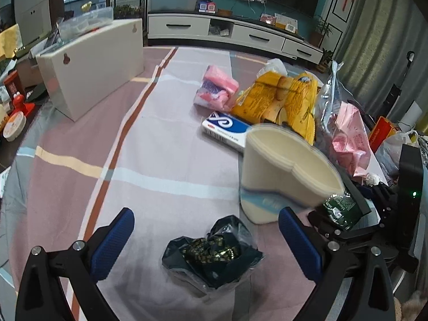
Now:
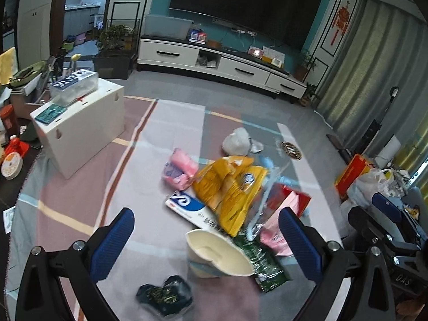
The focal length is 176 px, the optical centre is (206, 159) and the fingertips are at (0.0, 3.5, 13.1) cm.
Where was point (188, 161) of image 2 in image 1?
[226, 77]
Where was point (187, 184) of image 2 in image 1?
[227, 104]
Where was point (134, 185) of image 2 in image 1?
[158, 116]
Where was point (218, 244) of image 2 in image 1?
[296, 149]
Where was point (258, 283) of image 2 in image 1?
[333, 221]
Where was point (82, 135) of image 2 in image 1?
[95, 66]
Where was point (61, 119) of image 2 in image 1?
[70, 44]
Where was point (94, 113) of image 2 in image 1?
[109, 43]
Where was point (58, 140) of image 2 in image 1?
[65, 66]
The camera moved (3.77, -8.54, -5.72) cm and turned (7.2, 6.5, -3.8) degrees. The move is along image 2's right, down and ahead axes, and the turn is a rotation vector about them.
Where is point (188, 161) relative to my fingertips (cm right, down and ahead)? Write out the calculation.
In image 1: (226, 77)
Lens distortion: too large to triangulate
Depth by eye ≈ 29.2 cm
Right of the camera = (x - centre x) × depth / focal length = (188 - 206) × 29.2 / 176 = -3.0 cm
Down from the camera = (y - centre y) × depth / focal length = (161 - 159) × 29.2 / 176 = 0.3 cm
From the fingertips = (right, down, depth) - fingertips = (-3.0, 0.3, 29.2) - (0.0, 3.5, 13.1) = (-3.0, -3.2, 16.1) cm
Between the fingers? no
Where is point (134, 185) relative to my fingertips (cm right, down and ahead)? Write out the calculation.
In image 1: (158, 116)
Lens distortion: too large to triangulate
Depth by eye ≈ 29.2 cm
Right of the camera ≈ -12.9 cm
Down from the camera ≈ 4.6 cm
From the fingertips = (right, down, depth) - fingertips = (-12.9, 4.6, 29.2) - (0.0, 3.5, 13.1) = (-12.9, 1.1, 16.1) cm
Between the fingers? no
